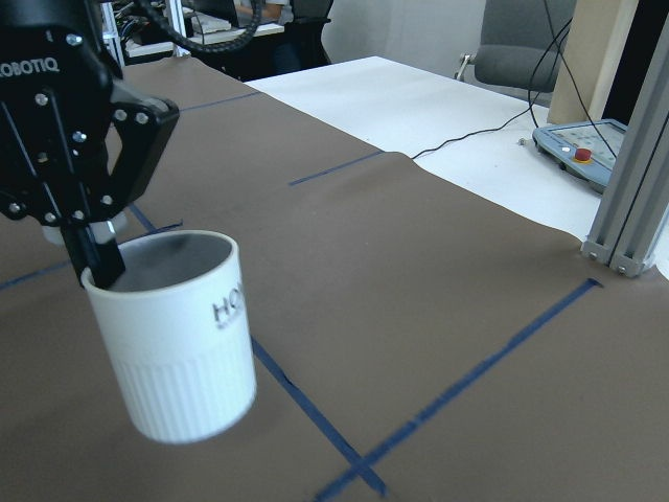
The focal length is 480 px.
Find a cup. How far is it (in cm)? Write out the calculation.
Position in the image: (180, 350)
Edge pixels: (110, 360), (245, 313)
Size in pixels = sqrt((245 - 110)**2 + (360 - 313)**2) = 143 px
Real size ~ 8.6 cm
Distance from the camera = focal length * real size / size in pixels = 480 * 8.6 / 143 = 28.9 cm
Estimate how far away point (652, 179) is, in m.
0.47
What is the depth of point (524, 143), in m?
1.09
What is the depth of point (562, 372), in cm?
43.4
